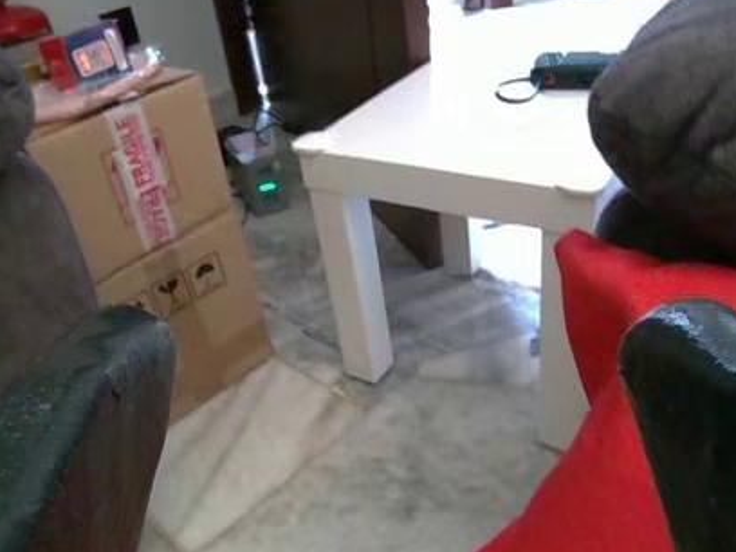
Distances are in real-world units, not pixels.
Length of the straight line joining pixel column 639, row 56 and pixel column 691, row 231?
8.1 centimeters
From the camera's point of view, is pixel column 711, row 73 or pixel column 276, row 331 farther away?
pixel column 276, row 331
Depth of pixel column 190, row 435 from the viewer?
94.8 centimeters
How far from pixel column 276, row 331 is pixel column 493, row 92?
47.7 centimeters
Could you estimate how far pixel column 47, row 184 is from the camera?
56.8 centimeters
